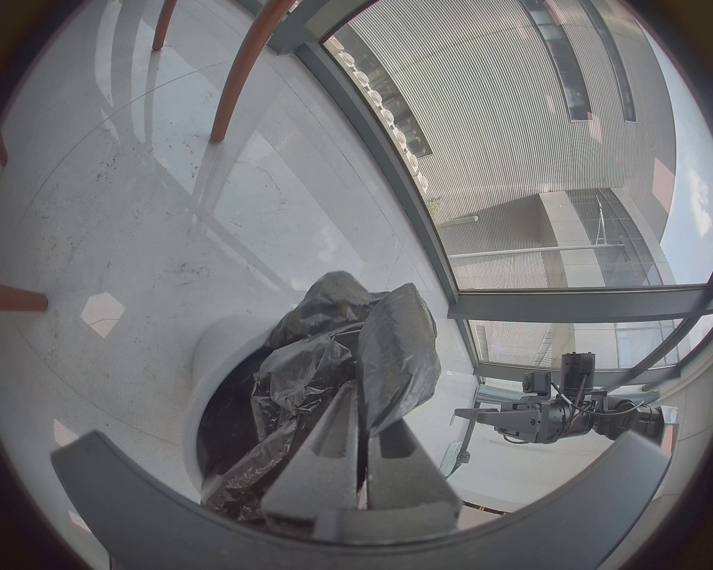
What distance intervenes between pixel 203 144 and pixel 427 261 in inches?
35.79

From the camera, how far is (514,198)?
0.550 m

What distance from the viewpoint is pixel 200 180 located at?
0.260 m

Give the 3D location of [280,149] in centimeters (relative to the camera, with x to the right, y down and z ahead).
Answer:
(-18.1, -32.3, 38.2)

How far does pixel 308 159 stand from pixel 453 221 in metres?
0.632

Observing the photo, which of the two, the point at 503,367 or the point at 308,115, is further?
the point at 503,367

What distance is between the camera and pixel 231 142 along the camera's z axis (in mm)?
294

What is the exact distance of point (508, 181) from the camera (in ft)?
1.707

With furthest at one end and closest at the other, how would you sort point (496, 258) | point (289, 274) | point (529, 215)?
point (496, 258) → point (529, 215) → point (289, 274)

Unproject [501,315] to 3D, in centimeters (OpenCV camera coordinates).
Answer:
(78.3, 16.1, 88.7)

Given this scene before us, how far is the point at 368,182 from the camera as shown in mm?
614

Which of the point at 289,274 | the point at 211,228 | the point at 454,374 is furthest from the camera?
the point at 454,374

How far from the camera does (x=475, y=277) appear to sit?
0.962m

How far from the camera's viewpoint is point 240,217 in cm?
32.4

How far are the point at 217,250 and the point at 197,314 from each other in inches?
4.53

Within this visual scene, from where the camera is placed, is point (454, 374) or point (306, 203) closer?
point (306, 203)

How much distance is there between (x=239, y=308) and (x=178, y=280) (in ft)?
0.392

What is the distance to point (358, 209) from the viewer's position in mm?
592

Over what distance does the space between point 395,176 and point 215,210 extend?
57.8cm

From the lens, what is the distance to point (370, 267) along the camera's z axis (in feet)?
2.067

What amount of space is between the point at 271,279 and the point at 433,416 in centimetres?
123.2

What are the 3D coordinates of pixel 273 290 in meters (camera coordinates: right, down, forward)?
(-0.170, 0.011, 0.379)
